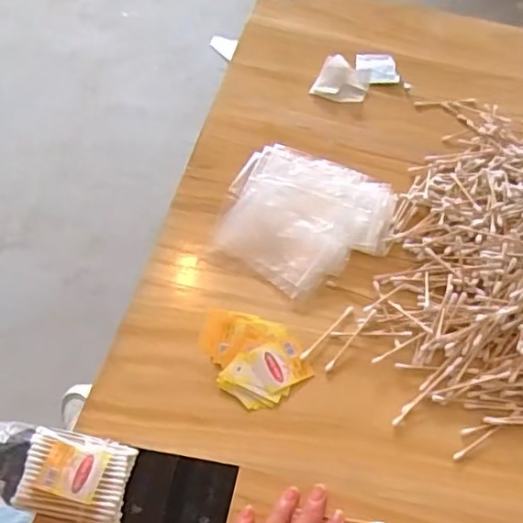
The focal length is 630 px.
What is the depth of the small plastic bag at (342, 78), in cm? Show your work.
Opposite edges: (319, 71), (366, 95)
Physical size ~ 6.1 cm
Apparent size = sqrt((366 - 319)**2 + (95 - 71)**2) = 53 px
Depth = focal length * physical size / apparent size = 630 * 6.1 / 53 = 72.5 cm
